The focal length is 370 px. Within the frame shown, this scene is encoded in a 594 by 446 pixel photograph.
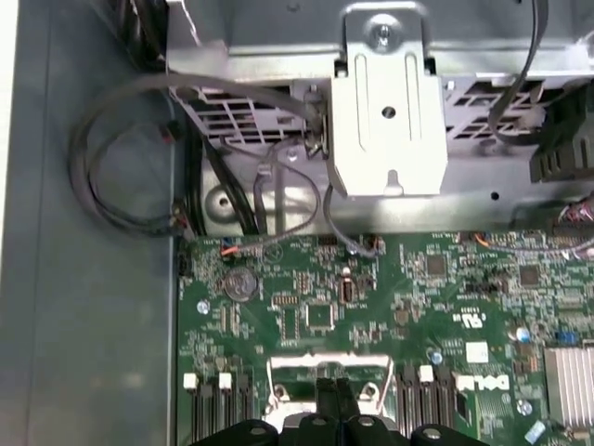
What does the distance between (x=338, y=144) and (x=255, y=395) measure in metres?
0.163

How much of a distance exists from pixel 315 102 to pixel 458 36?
0.059m

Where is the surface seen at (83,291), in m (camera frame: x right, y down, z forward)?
(-0.082, 0.024, 0.141)

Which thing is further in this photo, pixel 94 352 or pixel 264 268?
pixel 264 268

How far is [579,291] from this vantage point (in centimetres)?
22.8

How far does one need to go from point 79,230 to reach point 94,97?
52 millimetres

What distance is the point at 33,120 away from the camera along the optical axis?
11.1 centimetres

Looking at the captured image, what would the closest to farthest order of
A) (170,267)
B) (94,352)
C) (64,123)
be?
(64,123), (94,352), (170,267)

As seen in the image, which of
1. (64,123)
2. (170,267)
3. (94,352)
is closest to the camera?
(64,123)

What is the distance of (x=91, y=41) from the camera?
0.449ft

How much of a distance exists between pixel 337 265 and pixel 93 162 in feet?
0.473

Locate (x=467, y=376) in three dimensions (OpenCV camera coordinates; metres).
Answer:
(0.105, 0.091, 0.223)

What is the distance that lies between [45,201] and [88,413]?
87 millimetres

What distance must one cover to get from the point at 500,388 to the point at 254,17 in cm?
24.2

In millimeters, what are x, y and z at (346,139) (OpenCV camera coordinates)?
(19, -33, 136)

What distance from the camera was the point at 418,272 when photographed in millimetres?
229

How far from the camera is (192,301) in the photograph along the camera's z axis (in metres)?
0.226

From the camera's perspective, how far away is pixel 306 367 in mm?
223

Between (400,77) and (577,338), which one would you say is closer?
(400,77)

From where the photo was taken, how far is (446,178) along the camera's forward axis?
250 mm

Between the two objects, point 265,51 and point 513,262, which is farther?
point 513,262

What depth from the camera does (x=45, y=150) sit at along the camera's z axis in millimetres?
117

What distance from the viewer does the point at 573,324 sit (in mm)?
226
